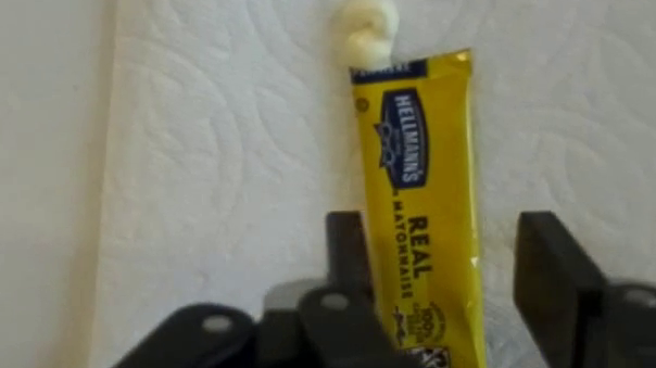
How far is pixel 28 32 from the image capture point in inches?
7.58

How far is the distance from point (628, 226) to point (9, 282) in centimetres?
16.5

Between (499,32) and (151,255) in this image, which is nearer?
(499,32)

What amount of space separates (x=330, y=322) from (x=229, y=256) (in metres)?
0.094

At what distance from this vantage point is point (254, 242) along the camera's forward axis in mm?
209

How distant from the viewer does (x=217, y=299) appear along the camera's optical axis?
0.215m

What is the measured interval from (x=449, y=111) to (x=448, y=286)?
0.151ft

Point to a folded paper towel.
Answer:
[231, 136]

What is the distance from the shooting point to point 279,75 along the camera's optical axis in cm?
19.2

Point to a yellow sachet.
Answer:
[421, 225]

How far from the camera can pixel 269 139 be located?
198 mm

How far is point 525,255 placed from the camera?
168mm

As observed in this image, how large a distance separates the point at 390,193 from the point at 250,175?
0.036 meters

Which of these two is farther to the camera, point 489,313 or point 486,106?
point 489,313

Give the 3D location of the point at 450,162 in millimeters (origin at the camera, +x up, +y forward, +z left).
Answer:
(5, 194, -29)

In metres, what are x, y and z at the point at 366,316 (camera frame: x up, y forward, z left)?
(-0.021, 0.125, -0.006)

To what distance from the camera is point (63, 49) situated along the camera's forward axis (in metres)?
0.194

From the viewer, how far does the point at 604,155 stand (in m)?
0.194
